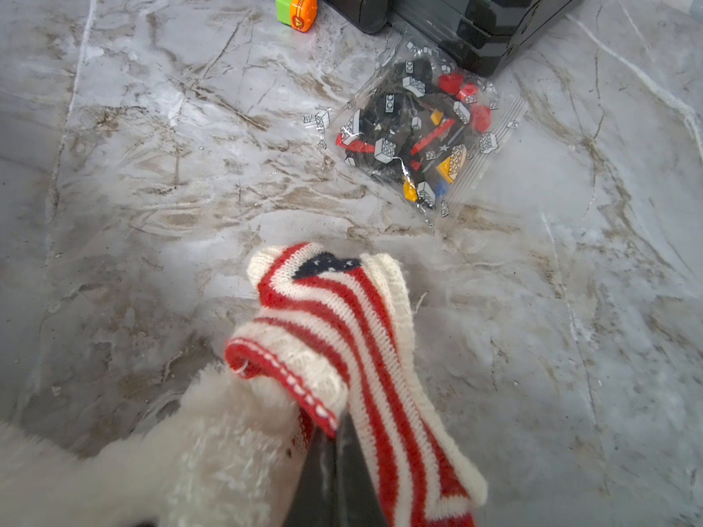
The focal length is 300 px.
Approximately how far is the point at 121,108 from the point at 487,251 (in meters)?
0.320

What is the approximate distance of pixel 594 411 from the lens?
0.192m

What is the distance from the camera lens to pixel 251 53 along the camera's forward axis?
26.8 cm

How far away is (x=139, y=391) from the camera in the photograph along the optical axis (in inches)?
7.07

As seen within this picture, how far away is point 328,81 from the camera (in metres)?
0.263

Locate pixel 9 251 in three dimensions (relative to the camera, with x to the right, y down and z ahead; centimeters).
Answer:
(-25.0, -0.8, 20.1)

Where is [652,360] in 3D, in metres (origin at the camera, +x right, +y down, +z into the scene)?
(0.194, 0.058, 0.204)

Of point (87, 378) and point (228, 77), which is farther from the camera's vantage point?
point (228, 77)

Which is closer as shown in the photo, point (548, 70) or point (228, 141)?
point (228, 141)

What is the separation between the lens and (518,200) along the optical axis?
23.6 cm

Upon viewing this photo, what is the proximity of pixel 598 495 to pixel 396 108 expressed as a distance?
0.252 metres

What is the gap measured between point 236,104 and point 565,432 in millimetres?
327

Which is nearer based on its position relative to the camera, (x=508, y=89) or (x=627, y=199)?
(x=627, y=199)

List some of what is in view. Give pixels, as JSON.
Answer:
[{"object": "red-and-white striped knitted sweater", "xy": [330, 319]}]

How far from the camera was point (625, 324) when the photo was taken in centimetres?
21.0

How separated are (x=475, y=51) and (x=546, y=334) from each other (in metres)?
0.203

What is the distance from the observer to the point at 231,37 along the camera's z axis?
0.897ft

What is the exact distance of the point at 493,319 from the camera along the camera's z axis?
206 mm
